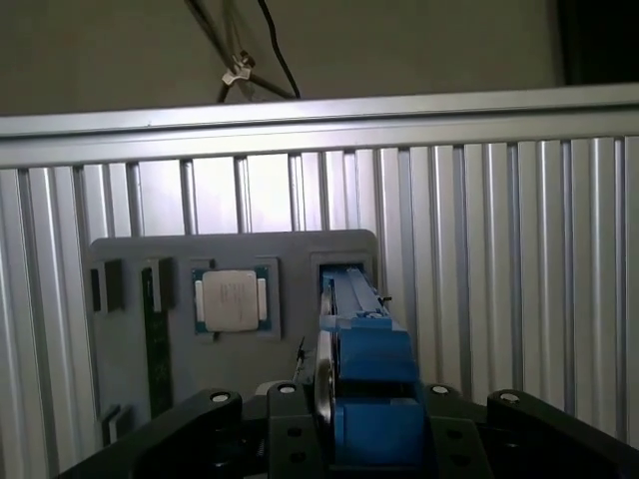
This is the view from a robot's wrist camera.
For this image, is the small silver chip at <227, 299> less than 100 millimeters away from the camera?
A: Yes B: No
B: No
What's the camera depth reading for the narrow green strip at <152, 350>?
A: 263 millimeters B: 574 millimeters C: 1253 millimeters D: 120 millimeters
A: 263 millimeters
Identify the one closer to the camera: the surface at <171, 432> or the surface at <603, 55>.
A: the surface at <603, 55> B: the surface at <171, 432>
B: the surface at <171, 432>
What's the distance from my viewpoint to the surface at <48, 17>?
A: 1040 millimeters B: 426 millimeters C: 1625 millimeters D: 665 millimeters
A: 1040 millimeters
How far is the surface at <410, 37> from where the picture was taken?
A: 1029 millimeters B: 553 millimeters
A: 1029 millimeters
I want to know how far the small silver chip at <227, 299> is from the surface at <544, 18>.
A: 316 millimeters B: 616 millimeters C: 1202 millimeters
C: 1202 millimeters
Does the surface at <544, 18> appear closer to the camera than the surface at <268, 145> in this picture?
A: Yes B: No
B: No
